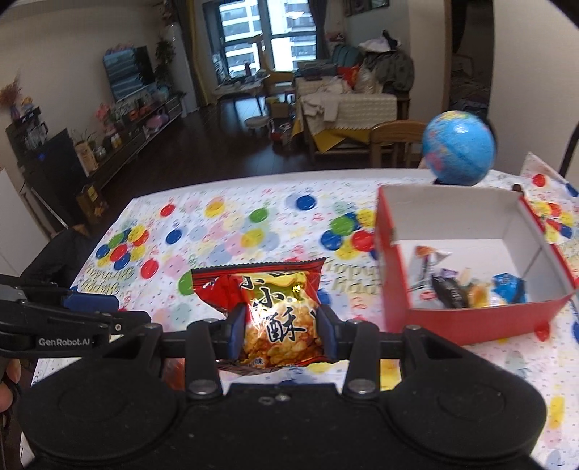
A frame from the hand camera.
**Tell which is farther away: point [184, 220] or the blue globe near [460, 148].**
point [184, 220]

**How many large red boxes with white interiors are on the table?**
One box

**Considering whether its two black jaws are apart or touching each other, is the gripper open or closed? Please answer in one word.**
Open

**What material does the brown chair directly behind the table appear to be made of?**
Wood

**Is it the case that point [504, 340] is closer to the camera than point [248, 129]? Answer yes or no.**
Yes.

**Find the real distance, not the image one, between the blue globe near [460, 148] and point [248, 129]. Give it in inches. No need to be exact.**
118

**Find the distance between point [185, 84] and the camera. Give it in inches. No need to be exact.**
148

